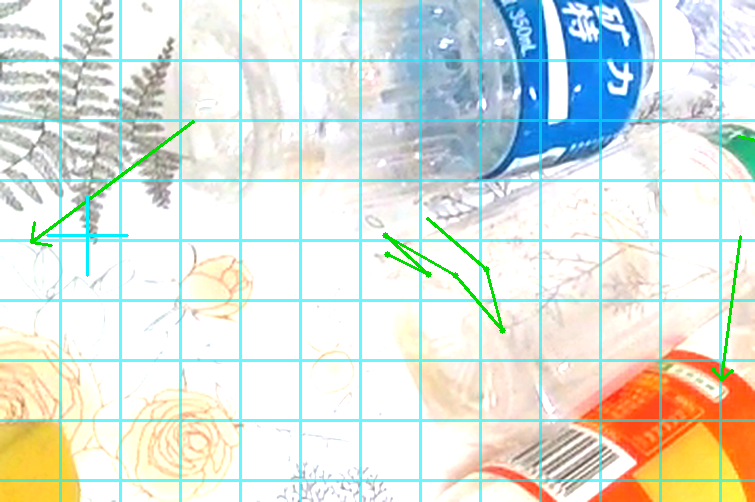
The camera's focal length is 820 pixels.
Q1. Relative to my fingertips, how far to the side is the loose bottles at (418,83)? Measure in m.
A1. left by 0.014 metres

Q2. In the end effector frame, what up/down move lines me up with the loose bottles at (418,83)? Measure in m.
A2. up by 0.001 metres

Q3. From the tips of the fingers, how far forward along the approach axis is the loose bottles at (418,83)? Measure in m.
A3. 0.116 metres

